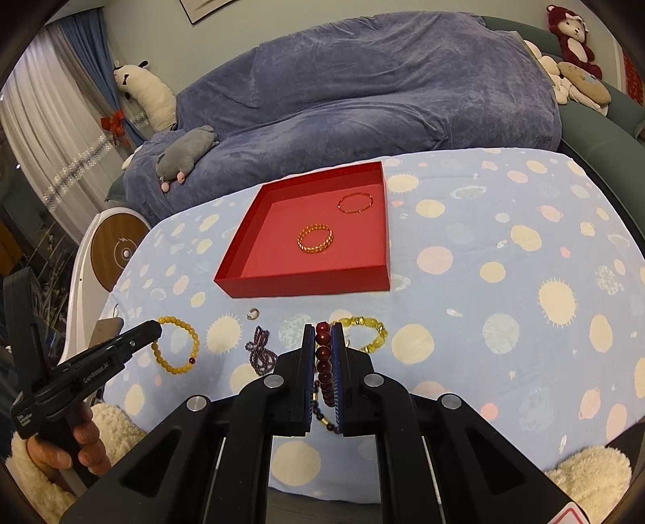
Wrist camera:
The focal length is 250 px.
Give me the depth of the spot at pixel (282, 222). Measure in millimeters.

453 mm

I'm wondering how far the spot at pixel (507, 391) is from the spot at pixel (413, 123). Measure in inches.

35.7 in

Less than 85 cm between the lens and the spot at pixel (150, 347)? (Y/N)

Y

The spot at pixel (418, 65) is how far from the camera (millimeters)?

848 mm

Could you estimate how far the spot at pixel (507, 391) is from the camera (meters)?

0.174 m

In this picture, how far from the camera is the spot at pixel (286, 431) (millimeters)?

61 mm

